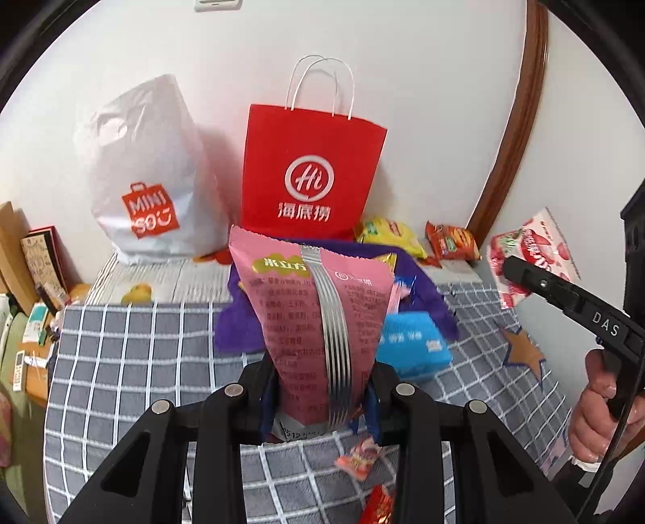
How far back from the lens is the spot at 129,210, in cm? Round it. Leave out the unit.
31

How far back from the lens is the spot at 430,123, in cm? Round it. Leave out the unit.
45

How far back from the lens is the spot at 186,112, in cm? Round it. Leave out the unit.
27

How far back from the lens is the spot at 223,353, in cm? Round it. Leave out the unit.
28

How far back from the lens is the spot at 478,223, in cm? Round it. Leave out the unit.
65

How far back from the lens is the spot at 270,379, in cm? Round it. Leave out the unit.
8

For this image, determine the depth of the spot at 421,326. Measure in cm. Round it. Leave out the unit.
30

